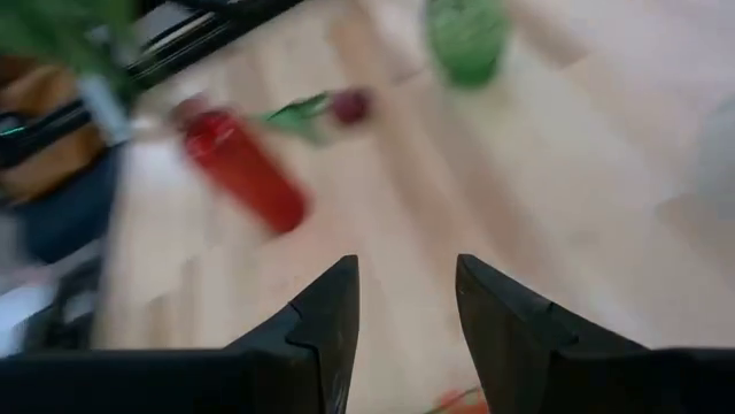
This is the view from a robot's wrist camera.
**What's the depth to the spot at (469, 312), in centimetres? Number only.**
9.1

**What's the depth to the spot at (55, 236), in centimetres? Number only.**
99.6

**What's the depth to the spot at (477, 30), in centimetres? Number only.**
30.3

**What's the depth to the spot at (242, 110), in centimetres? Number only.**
48.2

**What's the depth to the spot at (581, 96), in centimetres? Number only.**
30.8

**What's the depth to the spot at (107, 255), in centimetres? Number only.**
41.8

